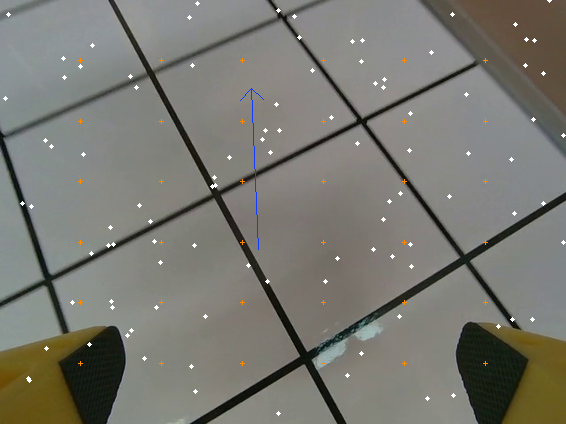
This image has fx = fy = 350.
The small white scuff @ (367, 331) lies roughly 0.097 metres from the fingertips.
